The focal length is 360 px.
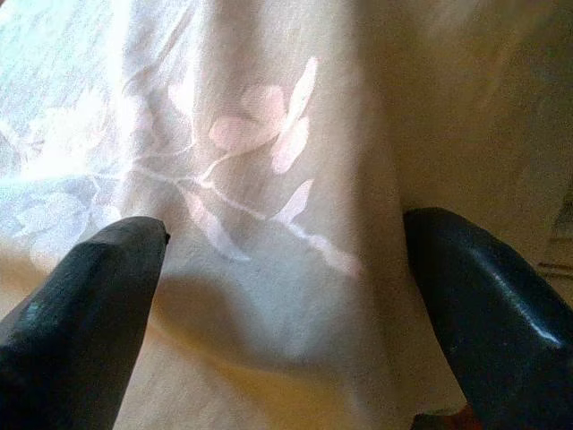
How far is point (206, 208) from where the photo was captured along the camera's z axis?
11.0 centimetres

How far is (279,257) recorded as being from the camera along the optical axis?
0.095 m

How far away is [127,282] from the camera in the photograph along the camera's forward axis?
0.075m

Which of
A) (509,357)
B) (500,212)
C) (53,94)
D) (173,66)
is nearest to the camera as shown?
(509,357)

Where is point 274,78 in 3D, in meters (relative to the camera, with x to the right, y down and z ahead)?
(-0.003, -0.041, 0.111)

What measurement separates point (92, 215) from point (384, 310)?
10.0 centimetres

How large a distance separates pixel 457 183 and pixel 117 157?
4.55 inches

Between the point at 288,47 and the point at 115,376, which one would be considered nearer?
the point at 115,376

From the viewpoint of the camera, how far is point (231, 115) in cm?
11.4

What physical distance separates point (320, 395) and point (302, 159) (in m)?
0.059

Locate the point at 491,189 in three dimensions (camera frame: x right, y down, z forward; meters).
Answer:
(0.061, -0.007, 0.105)

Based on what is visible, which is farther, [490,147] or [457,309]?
[490,147]

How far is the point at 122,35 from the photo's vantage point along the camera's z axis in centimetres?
16.1

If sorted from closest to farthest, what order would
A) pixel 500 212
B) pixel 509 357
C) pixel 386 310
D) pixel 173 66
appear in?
pixel 509 357, pixel 386 310, pixel 500 212, pixel 173 66

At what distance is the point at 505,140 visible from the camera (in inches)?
4.15

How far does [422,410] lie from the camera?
91mm

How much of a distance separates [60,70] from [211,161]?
127 millimetres

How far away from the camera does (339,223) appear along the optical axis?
8.7 centimetres

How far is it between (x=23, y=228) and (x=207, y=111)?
0.081 meters

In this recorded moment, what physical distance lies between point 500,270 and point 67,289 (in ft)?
0.253

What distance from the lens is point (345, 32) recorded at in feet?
0.325

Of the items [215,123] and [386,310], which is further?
[215,123]

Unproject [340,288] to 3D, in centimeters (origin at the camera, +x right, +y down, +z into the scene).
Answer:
(1.3, 1.8, 8.5)
